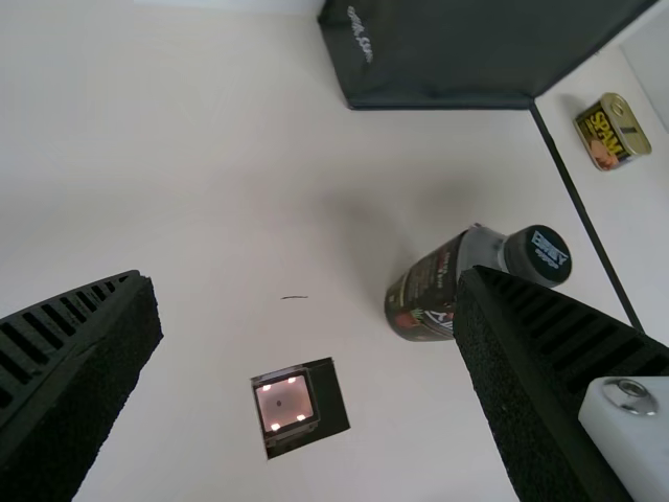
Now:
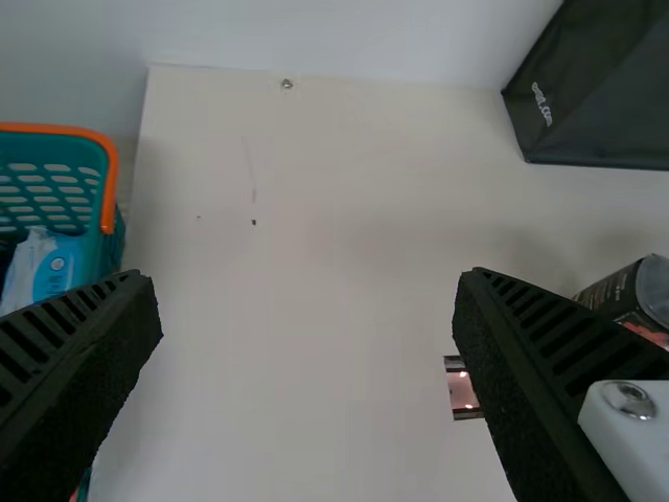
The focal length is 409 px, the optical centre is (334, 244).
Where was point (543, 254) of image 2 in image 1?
[371, 222]
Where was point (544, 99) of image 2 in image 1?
[362, 28]
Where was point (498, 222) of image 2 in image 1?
[316, 188]
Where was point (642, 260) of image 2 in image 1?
[466, 233]
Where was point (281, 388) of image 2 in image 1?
out of view
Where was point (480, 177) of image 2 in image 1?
[293, 131]
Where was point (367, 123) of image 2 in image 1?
[131, 65]
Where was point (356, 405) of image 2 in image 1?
[125, 477]
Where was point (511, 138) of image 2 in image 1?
[332, 79]
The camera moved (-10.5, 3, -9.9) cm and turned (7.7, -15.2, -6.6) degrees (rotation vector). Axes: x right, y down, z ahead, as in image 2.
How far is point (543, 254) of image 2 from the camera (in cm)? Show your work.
In image 1: (371, 222)
Lens distortion: small
With the camera's turn undone = (371, 222) rotated by (-7.7, 15.2, 6.6) degrees = (485, 289)
Shift in x = 485 - 543 = -58 px
Pixels from centre = 485 - 334 = 151 px
Depth = (focal length * move right - pixels from centre * move ahead) / shift = (409 * (-10.5) - 151 * (-9.9)) / (-58) = (-4294.5 - (-1494.9)) / (-58) = -2799.6 / (-58) = 48.3 cm
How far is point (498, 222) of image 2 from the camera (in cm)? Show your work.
In image 1: (316, 188)
Lens distortion: small
With the camera's turn undone = (316, 188) rotated by (-7.7, 15.2, 6.6) degrees = (429, 247)
Shift in x = 429 - 498 = -69 px
Pixels from centre = 429 - 334 = 95 px
Depth = (focal length * move right - pixels from centre * move ahead) / shift = (409 * (-10.5) - 95 * (-9.9)) / (-69) = (-4294.5 - (-940.5)) / (-69) = -3354 / (-69) = 48.6 cm
